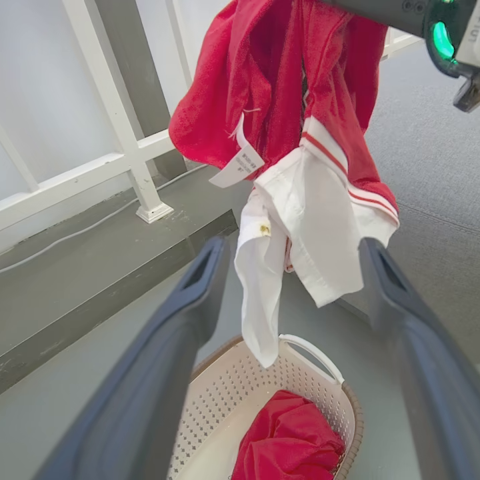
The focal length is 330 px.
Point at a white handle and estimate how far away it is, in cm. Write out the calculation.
Pixel: (302, 342)
Endpoints: (286, 334), (343, 377)
Size in the image = √((343 − 286)² + (377 − 334)²) = 71 px
Actual size ≈ 9.5 cm
Distance from the camera = focal length × actual size / size in the image = 330 × 9.5 / 71 = 44.2 cm
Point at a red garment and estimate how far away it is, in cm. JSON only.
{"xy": [291, 449], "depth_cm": 41.5}
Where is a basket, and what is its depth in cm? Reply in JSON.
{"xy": [231, 387], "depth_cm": 50.9}
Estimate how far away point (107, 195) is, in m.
0.949
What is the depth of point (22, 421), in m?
0.541
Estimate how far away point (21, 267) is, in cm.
73.9
